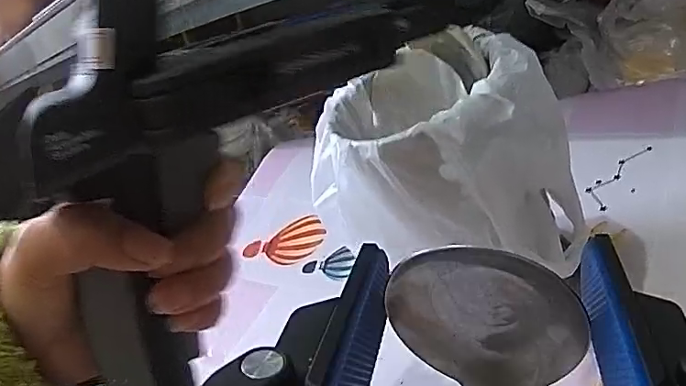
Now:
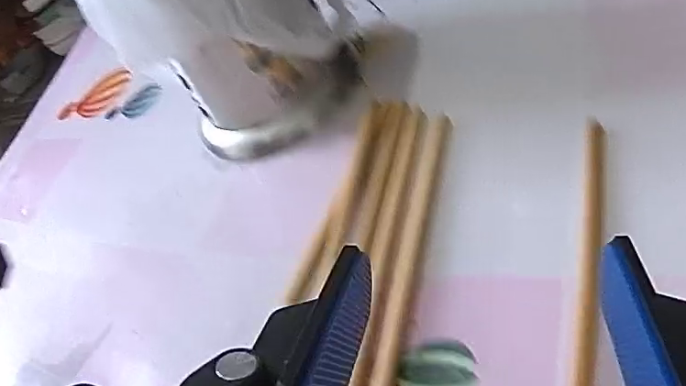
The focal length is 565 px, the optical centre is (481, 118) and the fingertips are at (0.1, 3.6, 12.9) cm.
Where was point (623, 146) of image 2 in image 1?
out of view
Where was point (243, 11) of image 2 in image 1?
[504, 243]
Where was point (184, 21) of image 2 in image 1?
[435, 242]
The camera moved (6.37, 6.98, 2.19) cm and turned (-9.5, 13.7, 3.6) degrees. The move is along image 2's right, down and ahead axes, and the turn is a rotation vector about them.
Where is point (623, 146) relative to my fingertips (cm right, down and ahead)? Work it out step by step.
In image 1: out of view, so can't triangulate
Estimated depth: about 25.7 cm
Right of the camera = (x - centre x) * depth / focal length = (623 - 481) * 25.7 / 565 = 6.5 cm
Down from the camera = (y - centre y) * depth / focal length = (146 - 118) * 25.7 / 565 = 1.3 cm
From the fingertips = (right, down, depth) - fingertips = (6.5, 1.3, 25.7) - (0.1, 3.6, 12.9) = (6.4, -2.3, 12.8) cm
Would closing now pinch that exact spot? no
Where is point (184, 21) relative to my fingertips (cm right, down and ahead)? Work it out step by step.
In image 1: (435, 242)
Lens distortion: too large to triangulate
Estimated depth: about 24.7 cm
Right of the camera: about -14.5 cm
Down from the camera: about -4.8 cm
From the fingertips = (right, down, depth) - fingertips = (-14.5, -4.8, 24.7) - (0.1, 3.6, 12.9) = (-14.6, -8.4, 11.8) cm
Would closing now pinch that exact spot? no
